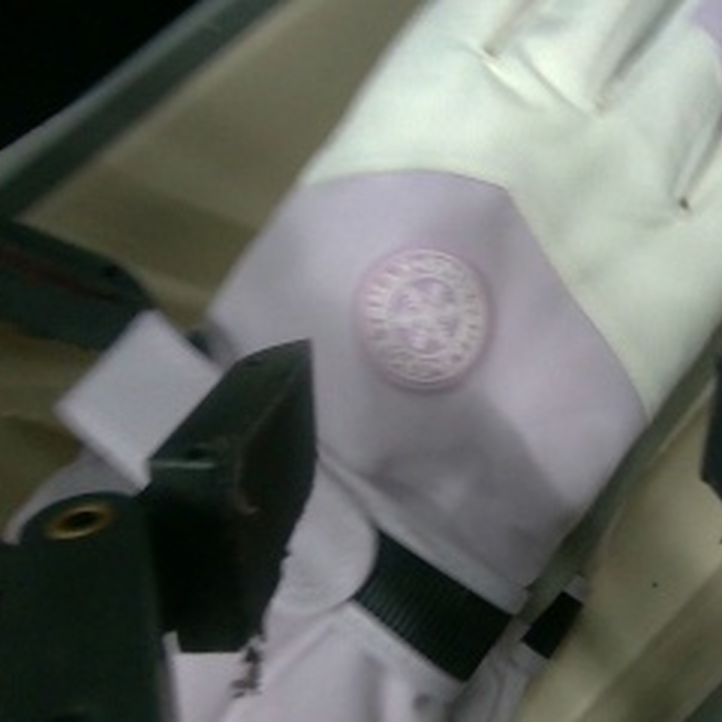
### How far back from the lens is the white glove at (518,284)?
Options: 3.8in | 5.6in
5.6in

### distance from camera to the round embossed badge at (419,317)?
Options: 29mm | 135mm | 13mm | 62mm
135mm

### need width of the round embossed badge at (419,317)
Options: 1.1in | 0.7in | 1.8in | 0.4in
1.1in

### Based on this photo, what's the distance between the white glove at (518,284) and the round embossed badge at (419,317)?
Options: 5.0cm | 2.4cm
2.4cm

